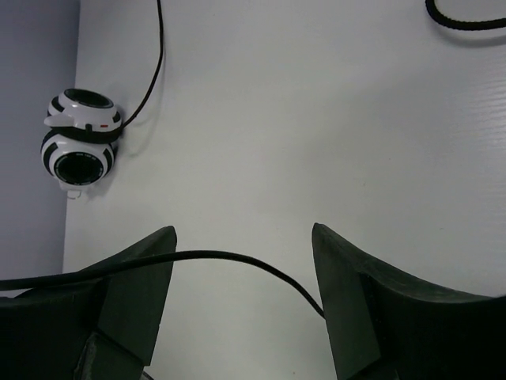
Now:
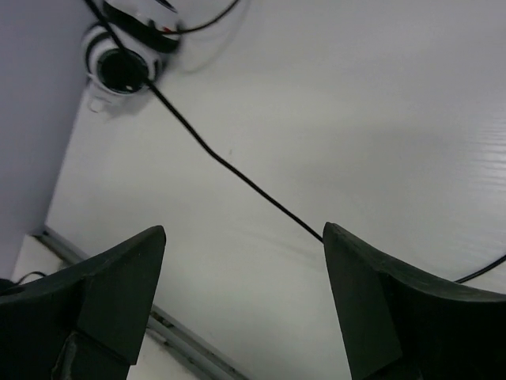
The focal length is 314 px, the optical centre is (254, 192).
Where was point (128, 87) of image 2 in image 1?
[88, 178]
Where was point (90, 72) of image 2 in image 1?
[53, 175]
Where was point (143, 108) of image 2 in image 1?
[108, 188]
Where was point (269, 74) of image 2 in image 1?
[183, 156]
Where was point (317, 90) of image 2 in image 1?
[216, 170]
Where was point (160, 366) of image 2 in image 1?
out of view
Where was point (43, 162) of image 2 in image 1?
[50, 242]
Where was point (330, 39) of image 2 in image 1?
[219, 123]
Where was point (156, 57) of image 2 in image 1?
[105, 148]
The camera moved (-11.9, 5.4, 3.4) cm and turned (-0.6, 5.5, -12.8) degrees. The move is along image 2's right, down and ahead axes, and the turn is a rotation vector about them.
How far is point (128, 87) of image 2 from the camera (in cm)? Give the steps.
Match in image 1: (88, 178)
Lens distortion: small
Corrected for the turn = (88, 178) rotated by (0.6, -5.5, 12.8) degrees = (55, 132)
Shift in x = 55 - 128 = -73 px
Pixels from centre = 55 - 254 = -199 px
Depth = (focal length * move right - pixels from centre * move ahead) / shift = (314 * (-11.9) - (-199) * 3.4) / (-73) = (-3736.6 - (-676.6)) / (-73) = -3060 / (-73) = 41.9 cm
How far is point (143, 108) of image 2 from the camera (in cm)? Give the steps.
Match in image 1: (108, 188)
Lens distortion: small
Corrected for the turn = (108, 188) rotated by (0.6, -5.5, 12.8) degrees = (75, 147)
Shift in x = 75 - 143 = -68 px
Pixels from centre = 75 - 254 = -179 px
Depth = (focal length * move right - pixels from centre * move ahead) / shift = (314 * (-11.9) - (-179) * 3.4) / (-68) = (-3736.6 - (-608.6)) / (-68) = -3128 / (-68) = 46.0 cm
